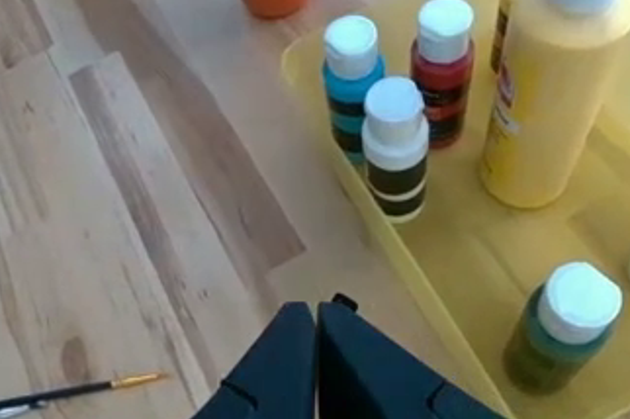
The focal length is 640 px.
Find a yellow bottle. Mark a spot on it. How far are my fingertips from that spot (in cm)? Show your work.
Where the fingertips would meet: at (322, 322), depth: about 10.9 cm
Yellow bottle: at (576, 2), depth: about 24.6 cm
Ahead = object depth - fingertip depth = 24.6 - 10.9 = 13.7 cm
Right of the fingertips: about 11.2 cm
Down from the fingertips: about -10.1 cm
Straight-line distance = sqrt(ahead^2 + right^2 + down^2) = sqrt(13.7^2 + 11.2^2 + (-10.1)^2) = 20.4 cm
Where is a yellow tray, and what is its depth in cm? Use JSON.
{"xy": [476, 253], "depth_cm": 36.1}
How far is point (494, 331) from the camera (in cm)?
33.9
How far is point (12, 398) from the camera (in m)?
0.374
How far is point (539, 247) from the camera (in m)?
0.356
